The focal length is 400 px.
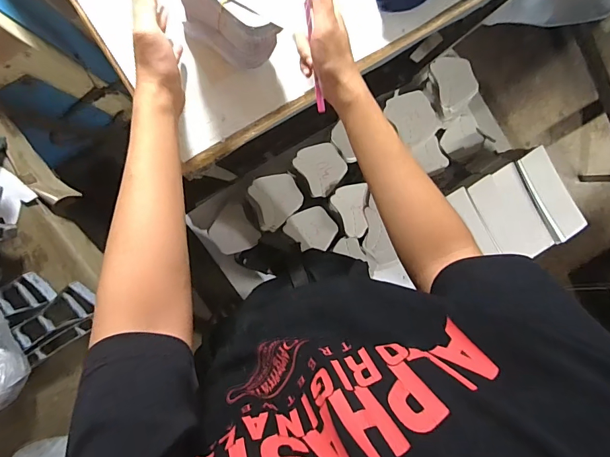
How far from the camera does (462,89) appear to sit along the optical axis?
1296 mm

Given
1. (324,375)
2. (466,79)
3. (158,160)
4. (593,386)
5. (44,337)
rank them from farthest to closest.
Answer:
(466,79), (44,337), (158,160), (324,375), (593,386)

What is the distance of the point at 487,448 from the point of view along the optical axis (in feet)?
0.76

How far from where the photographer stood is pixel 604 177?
4.917 feet

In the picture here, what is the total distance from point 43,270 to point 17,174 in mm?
158

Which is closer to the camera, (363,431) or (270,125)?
(363,431)

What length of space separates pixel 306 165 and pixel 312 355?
0.91 meters

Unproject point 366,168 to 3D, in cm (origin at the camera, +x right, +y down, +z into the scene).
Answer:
(7.4, -7.3, 47.5)

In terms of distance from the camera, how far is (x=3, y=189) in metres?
0.62

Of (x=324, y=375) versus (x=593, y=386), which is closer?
(x=593, y=386)

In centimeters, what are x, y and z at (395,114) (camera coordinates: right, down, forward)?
(27.8, -35.0, 121.5)

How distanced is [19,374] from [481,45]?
1.60m

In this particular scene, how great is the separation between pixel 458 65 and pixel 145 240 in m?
1.25

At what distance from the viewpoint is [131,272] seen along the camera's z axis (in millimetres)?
337

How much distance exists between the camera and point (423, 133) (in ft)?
4.13

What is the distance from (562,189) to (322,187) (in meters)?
0.80

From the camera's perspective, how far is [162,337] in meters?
0.32

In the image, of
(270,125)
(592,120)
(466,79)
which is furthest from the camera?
(592,120)

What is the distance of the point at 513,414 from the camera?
239mm

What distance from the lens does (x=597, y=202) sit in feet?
5.35

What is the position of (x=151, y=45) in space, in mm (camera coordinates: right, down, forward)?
(-149, -179, 389)

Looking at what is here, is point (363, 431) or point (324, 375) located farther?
point (324, 375)

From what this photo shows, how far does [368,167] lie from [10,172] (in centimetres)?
55.7
